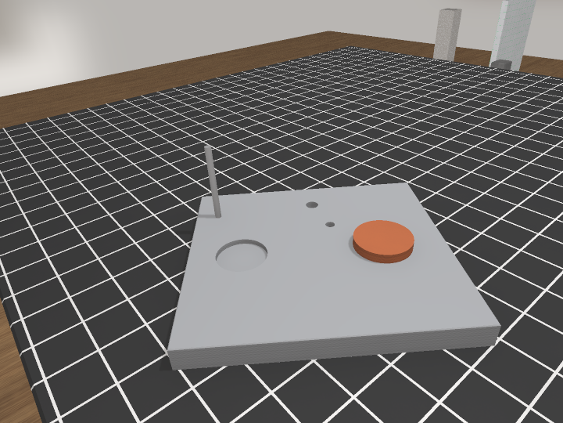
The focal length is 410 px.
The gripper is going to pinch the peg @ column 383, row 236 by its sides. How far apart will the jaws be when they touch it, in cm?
3.9

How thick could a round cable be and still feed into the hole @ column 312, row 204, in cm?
1.0

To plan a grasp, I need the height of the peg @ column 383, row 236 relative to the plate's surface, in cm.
0.7

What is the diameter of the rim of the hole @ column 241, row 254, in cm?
3.5

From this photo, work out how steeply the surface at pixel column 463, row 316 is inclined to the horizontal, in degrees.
0

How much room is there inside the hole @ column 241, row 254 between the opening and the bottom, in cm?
0.4

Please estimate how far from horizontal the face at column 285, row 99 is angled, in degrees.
0

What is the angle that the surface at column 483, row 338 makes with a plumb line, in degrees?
0

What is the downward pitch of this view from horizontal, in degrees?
32

